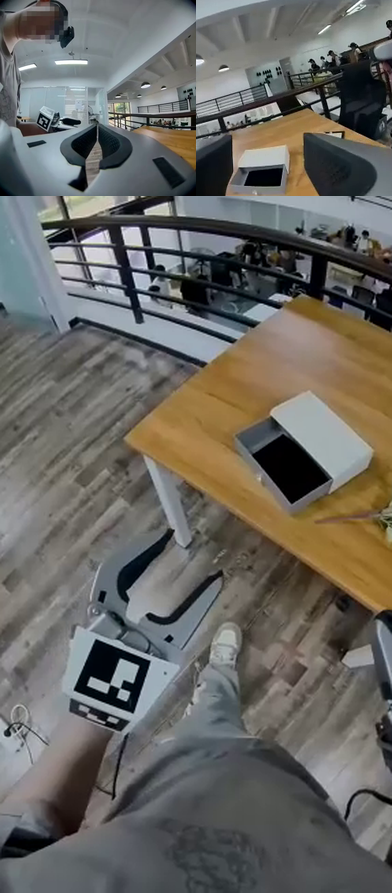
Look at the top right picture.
Question: How far is the box at [264, 167] from me, looking through this camera (metres)? Tell me briefly.
Answer: 0.57 m.

Question: is the spot at [238, 36] more distant from the lens than the spot at [299, 125]
Answer: yep

Question: So how far away from us is the spot at [207, 86] in this picture (metres)? Answer in a sentence.
Answer: It's roughly 6.14 m from the lens.

Question: I'm checking: the spot at [263, 42] further than 4.2 m from the camera?
Answer: yep

Question: How far from the box at [264, 167] is the spot at [277, 132] (metres)? Tell me briefly.
Answer: Just about 0.48 m.

Question: I want the one farther from the camera, the spot at [277, 132] or the spot at [257, 81]. Answer in a sentence.
Answer: It would be the spot at [257, 81].

Question: what is distance of the spot at [210, 21] to the camera
In metres, please. Tell me briefly.
Answer: Estimated at 1.17 m.

